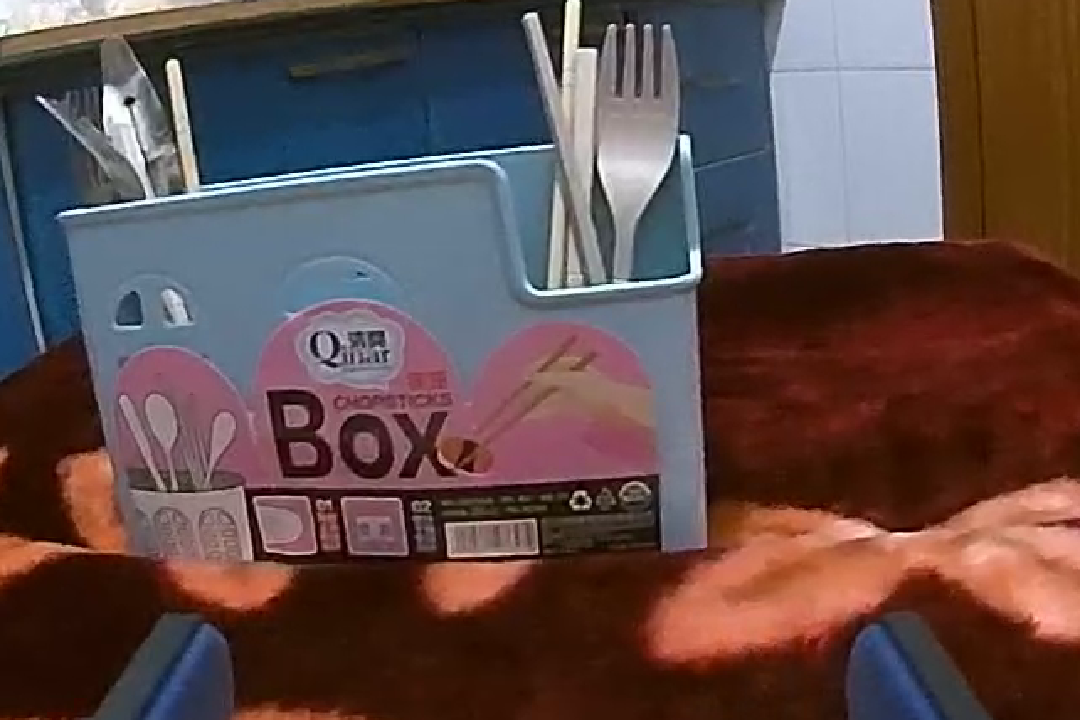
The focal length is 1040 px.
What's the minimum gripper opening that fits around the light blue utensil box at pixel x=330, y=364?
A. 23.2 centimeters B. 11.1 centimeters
B.
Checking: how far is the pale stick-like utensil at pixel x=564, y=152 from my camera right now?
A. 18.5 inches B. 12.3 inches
B.
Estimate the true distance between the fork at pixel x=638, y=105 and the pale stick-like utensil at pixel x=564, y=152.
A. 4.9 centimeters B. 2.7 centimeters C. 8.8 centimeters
B.
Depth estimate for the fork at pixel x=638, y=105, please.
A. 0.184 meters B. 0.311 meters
B.
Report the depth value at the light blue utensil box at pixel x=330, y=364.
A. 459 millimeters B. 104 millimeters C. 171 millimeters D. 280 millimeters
D.
